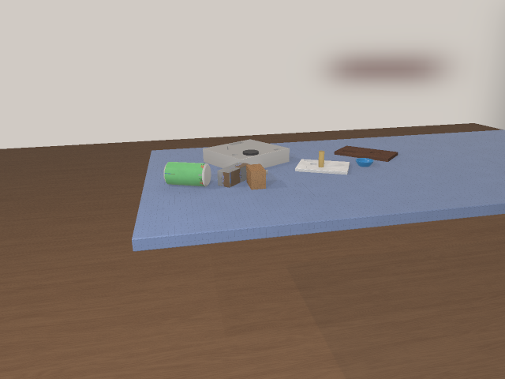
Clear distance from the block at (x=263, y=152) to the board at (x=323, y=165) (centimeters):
4.1
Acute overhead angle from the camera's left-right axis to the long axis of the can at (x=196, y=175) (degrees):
13
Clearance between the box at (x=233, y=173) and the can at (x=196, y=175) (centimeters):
2.6
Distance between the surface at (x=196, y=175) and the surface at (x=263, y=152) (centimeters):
29.3
